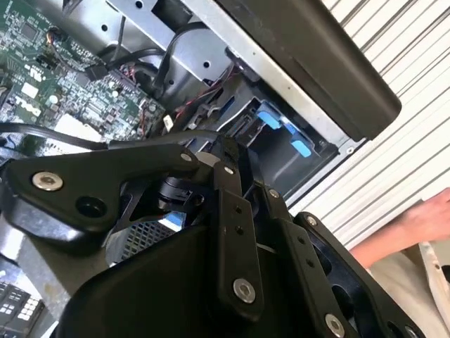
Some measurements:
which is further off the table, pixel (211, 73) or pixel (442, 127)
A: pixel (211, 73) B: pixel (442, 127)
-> A
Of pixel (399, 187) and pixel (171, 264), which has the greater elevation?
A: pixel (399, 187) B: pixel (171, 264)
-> B
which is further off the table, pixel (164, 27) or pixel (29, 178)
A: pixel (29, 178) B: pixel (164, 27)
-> A
